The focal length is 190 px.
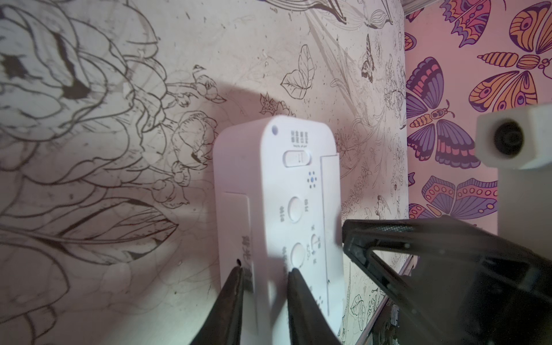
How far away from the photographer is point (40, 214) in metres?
0.070

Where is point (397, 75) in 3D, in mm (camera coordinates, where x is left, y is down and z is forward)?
(-352, -237, 519)

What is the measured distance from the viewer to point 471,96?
525 mm

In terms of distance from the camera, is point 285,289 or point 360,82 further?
point 360,82

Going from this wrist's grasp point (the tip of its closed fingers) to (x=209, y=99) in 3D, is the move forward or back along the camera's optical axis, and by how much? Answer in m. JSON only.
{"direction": "forward", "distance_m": 0.024}

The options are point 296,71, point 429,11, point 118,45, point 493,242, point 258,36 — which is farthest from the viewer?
point 429,11

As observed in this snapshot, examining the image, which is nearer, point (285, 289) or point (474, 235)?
point (285, 289)

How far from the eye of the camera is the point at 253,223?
87 mm

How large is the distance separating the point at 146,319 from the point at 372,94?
41.0 cm

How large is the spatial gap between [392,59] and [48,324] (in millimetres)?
649

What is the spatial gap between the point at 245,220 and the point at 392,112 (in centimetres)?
50.4

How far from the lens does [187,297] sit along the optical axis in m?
0.106

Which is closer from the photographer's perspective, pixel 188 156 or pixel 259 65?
pixel 188 156

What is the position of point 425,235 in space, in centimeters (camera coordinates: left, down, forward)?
(-9.8, 3.8, 11.9)

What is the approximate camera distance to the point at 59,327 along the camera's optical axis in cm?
7.3

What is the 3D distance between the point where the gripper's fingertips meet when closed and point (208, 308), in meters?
0.048

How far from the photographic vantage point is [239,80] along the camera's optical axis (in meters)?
0.136

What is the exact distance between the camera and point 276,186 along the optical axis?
0.089m

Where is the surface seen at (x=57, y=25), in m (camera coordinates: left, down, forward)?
(0.080, -0.052, 0.074)

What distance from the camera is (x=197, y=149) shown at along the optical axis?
113mm

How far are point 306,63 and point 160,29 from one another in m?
0.141

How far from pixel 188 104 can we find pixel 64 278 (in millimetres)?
88

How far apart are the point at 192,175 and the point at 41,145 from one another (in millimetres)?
58

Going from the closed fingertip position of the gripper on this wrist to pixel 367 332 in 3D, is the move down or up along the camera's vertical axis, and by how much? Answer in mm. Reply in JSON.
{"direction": "down", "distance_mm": 191}

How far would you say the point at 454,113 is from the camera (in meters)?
0.549

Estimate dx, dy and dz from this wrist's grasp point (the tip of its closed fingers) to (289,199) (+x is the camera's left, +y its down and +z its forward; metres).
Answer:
(-0.011, -0.037, 0.000)

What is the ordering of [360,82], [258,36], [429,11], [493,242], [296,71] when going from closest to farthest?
[493,242] < [258,36] < [296,71] < [360,82] < [429,11]
